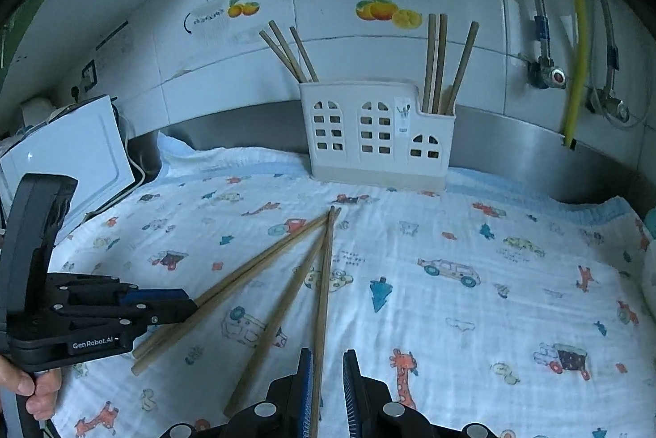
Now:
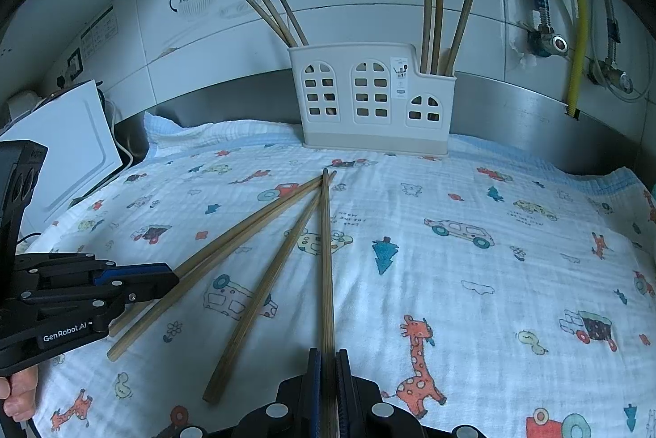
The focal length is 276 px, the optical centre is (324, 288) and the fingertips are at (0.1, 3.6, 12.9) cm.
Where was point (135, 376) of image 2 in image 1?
[159, 392]
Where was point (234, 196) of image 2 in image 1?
[246, 228]
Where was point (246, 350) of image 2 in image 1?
[260, 375]
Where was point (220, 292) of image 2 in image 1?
[237, 323]
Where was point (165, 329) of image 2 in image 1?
[187, 352]
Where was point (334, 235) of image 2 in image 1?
[337, 274]
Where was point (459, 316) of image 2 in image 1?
[441, 350]
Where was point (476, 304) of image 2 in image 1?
[457, 340]
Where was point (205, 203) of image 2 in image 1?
[219, 233]
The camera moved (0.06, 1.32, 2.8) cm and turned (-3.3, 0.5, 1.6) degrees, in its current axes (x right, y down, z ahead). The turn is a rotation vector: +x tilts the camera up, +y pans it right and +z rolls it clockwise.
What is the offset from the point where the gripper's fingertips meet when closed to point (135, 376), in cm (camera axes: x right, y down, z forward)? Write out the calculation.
Match in image 1: (159, 392)
Lens distortion: too large to triangulate
Depth by eye ≈ 12.8 cm
Right of the camera ≈ -11.1 cm
Down from the camera ≈ 5.2 cm
Offset = (right, down, depth) − fingertips = (-11.1, 5.2, 12.8) − (0.1, 3.6, 12.9) = (-11.2, 1.6, -0.1) cm
If I closed now, would that point be between the fingertips? no
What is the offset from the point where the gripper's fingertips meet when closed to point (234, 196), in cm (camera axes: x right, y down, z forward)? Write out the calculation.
Match in image 1: (246, 228)
Lens distortion: too large to triangulate
Depth by eye ≈ 25.5 cm
Right of the camera ≈ -9.0 cm
Down from the camera ≈ -9.2 cm
Offset = (right, down, depth) − fingertips = (-9.0, -9.2, 25.5) − (0.1, 3.6, 12.9) = (-9.1, -12.8, 12.6) cm
If I closed now, would that point be between the fingertips? no
